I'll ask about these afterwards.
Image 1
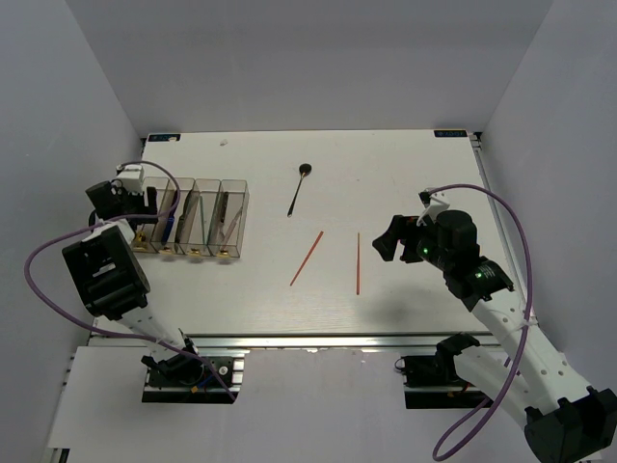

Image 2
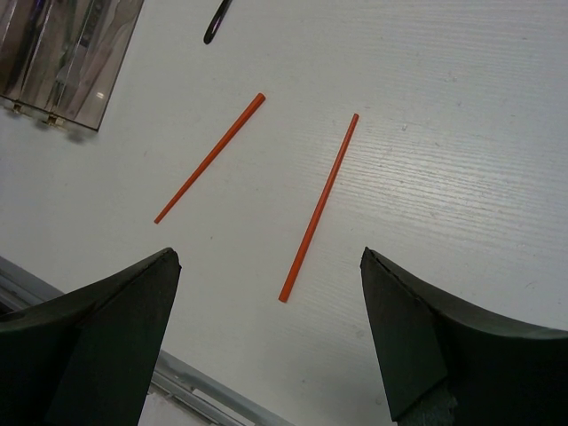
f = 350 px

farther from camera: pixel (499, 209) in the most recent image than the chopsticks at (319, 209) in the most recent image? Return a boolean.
false
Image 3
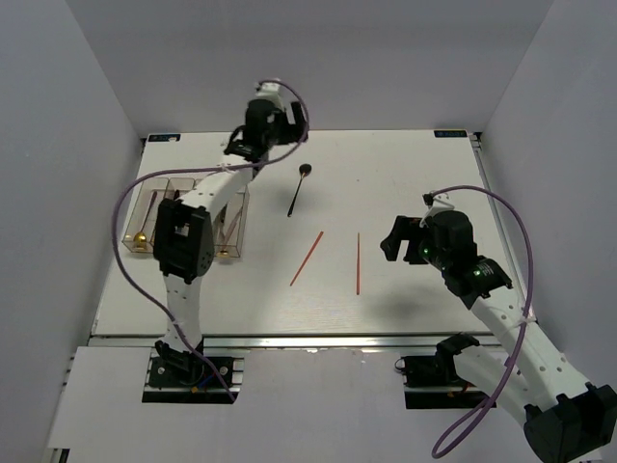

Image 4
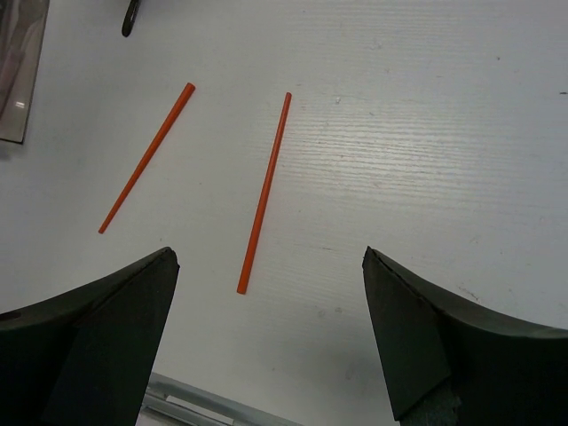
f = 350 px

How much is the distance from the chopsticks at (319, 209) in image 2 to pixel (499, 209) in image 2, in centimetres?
about 14.5 centimetres
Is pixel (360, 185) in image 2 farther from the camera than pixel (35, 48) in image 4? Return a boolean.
false
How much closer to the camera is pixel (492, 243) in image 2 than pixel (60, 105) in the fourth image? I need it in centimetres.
13.9 centimetres
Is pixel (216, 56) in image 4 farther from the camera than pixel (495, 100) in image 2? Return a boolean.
true
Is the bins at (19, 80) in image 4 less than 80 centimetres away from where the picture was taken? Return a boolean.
true
